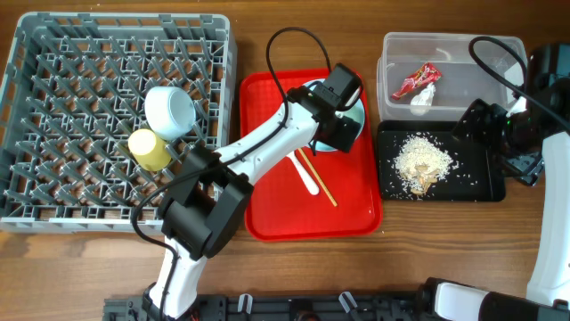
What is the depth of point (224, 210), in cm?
48.0
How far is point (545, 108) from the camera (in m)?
0.434
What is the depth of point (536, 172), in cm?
60.8
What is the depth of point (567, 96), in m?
0.422
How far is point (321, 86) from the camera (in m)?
0.683
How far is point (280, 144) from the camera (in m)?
0.547
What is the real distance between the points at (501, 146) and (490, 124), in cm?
4.3
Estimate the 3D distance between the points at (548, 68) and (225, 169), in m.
0.417
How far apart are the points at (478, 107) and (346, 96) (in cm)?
20.9
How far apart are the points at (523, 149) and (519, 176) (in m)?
0.068
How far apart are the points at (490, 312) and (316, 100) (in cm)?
36.3
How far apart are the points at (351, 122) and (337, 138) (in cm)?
4.1
